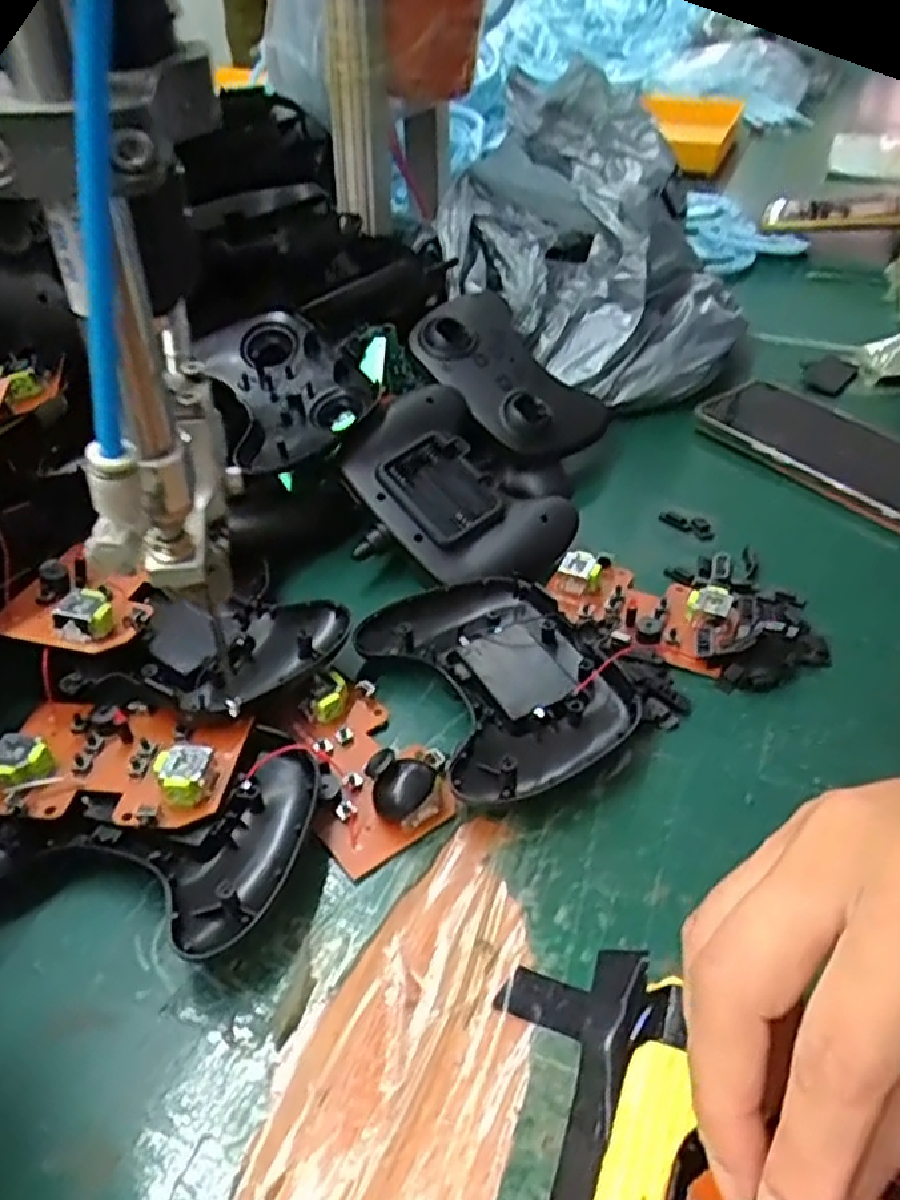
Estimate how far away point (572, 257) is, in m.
0.50
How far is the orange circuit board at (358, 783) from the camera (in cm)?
34.9
